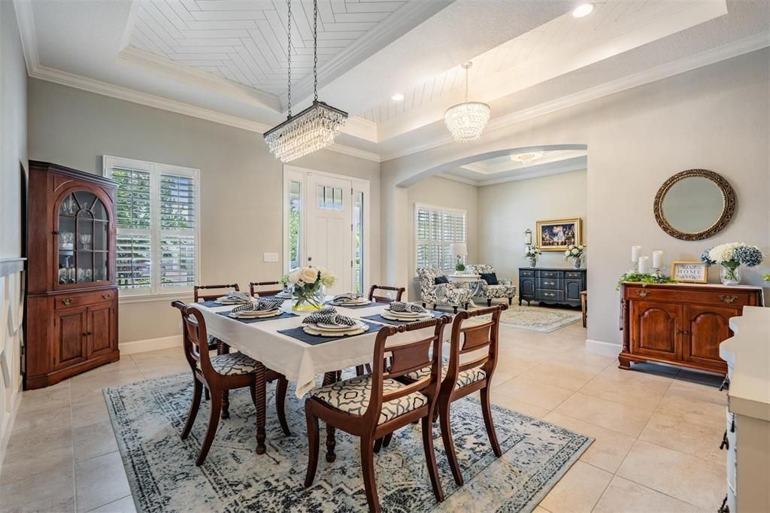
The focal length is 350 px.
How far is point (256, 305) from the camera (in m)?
2.363
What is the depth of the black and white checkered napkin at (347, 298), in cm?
299.6
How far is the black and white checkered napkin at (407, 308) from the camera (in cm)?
236.7
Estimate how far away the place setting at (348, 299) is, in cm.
290.4
